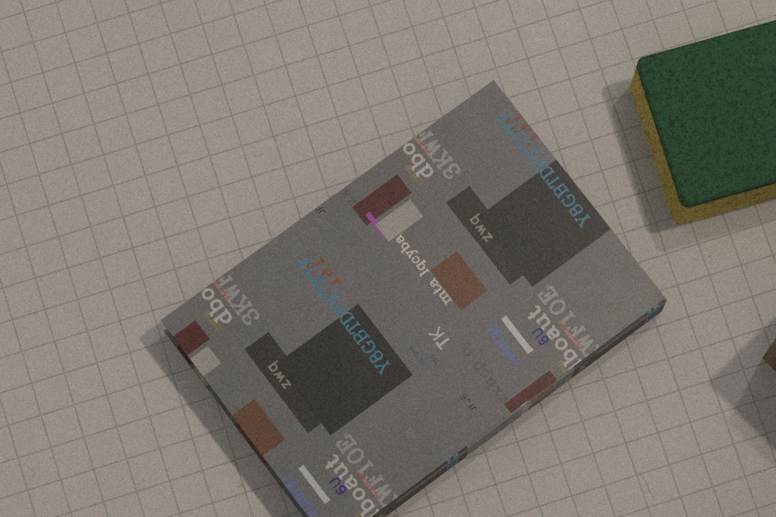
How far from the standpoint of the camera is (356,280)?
50.98 inches

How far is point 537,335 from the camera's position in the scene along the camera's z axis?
1290 millimetres

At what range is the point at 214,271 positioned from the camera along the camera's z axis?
1.319 m

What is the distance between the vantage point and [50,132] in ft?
4.372

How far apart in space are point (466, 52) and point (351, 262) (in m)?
0.116

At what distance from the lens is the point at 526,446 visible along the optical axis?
1.303 m

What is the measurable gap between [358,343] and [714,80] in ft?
0.628

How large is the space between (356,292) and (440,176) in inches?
2.49

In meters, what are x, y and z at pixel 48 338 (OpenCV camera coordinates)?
(-0.147, 0.035, 1.311)

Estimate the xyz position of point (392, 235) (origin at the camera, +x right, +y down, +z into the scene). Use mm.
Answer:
(2, -10, 1300)

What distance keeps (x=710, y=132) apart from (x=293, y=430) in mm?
220

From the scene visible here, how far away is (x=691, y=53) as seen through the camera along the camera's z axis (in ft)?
4.284

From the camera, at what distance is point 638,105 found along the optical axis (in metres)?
1.329

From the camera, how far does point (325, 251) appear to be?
4.257ft

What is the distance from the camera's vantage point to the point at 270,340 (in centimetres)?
128.8

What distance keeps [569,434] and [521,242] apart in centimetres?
8.6

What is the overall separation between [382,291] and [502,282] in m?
0.052

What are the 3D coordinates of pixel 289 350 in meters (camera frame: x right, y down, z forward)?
(-0.042, 0.039, 1.288)
